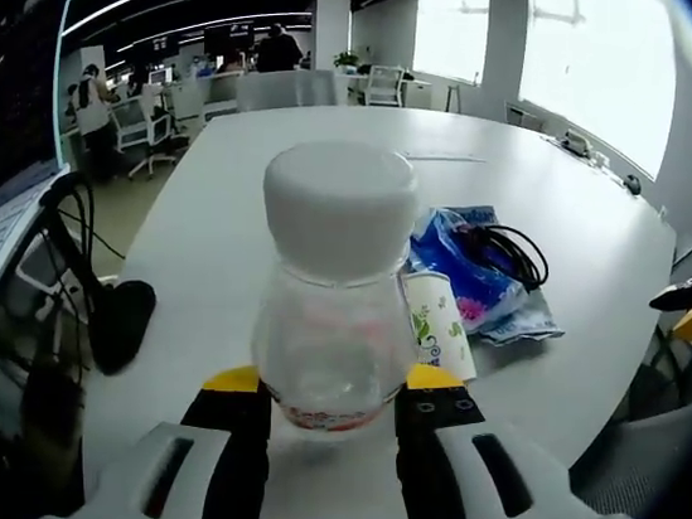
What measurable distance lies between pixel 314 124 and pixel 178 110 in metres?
4.679

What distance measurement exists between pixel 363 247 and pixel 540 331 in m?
0.240

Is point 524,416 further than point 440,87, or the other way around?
point 440,87

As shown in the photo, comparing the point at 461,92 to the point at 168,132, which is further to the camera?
the point at 168,132

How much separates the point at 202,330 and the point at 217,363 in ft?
0.124

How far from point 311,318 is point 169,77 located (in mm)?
3799

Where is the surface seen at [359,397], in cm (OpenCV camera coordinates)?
(0.5, 4.4, 7.7)

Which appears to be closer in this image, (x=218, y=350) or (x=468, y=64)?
(x=218, y=350)

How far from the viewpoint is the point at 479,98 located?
133.8 centimetres

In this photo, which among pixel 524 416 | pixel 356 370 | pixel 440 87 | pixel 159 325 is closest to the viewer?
pixel 356 370

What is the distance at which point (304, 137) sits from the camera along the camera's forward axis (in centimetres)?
59.9

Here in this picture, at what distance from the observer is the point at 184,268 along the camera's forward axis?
0.850 feet

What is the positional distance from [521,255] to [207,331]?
1.143 feet

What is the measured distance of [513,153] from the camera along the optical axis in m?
0.709

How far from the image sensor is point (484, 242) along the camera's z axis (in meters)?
0.283

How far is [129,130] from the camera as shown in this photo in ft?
5.802

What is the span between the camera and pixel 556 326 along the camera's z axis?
20.5 cm

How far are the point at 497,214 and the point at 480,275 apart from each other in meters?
0.226

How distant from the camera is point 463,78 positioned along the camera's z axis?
281.1 centimetres

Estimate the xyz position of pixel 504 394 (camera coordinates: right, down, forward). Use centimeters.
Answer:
(13.5, 11.5, 17.5)

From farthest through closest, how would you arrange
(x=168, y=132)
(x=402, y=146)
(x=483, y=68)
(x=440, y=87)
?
(x=440, y=87), (x=483, y=68), (x=168, y=132), (x=402, y=146)

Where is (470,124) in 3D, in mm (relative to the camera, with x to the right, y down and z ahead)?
(552, -581, 961)

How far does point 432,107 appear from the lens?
332.7 cm
